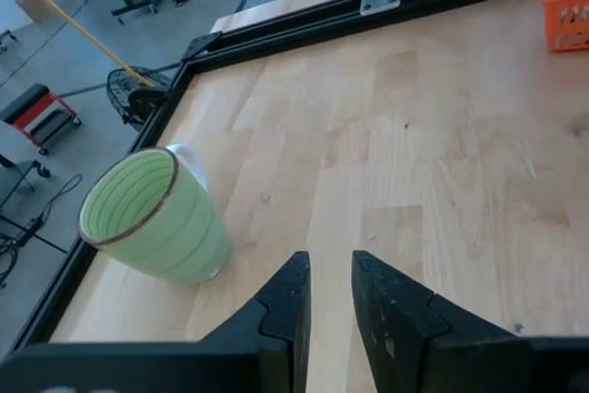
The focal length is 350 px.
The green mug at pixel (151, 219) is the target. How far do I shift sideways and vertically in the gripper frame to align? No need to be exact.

Left 11 cm and down 4 cm.

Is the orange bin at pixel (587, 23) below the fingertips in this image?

No.

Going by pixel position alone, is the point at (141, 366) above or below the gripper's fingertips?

Below.

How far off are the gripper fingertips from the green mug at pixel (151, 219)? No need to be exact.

~16 cm.

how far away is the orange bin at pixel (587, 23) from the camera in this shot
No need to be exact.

~29 cm.

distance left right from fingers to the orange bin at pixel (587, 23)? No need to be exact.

Right 23 cm.

